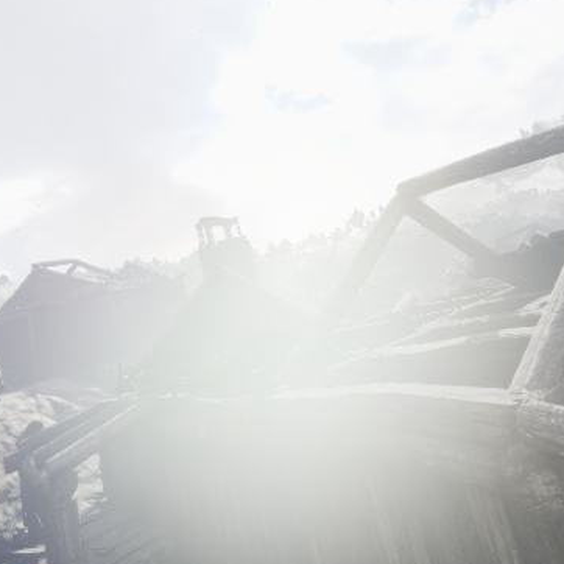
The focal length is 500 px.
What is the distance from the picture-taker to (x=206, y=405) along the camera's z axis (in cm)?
970

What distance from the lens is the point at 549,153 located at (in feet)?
26.2

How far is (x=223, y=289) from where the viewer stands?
18733 mm

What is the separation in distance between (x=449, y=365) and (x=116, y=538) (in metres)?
9.50

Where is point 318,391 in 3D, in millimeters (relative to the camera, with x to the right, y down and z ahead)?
(533, 1522, 7156)

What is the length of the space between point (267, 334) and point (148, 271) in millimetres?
43948

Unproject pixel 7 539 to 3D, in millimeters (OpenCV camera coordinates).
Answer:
(-8349, 7799, 16377)

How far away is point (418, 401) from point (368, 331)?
9.77 m

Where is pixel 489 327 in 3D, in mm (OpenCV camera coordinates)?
(3961, 852, 9399)

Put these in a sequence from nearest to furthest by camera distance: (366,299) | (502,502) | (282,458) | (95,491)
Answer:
(502,502), (282,458), (95,491), (366,299)

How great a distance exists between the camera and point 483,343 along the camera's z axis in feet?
23.5

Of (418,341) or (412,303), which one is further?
(412,303)

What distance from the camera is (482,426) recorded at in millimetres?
4742

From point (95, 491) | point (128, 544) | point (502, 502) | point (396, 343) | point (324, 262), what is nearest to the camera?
point (502, 502)

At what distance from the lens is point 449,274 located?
2650cm

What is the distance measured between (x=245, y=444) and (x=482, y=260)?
727cm

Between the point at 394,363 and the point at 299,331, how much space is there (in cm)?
232

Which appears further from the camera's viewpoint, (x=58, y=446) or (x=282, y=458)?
(x=58, y=446)

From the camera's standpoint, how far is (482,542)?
503 centimetres

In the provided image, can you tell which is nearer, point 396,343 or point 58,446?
point 396,343

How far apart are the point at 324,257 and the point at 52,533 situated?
214 ft

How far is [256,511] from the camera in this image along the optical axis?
341 inches

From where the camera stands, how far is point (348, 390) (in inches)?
259
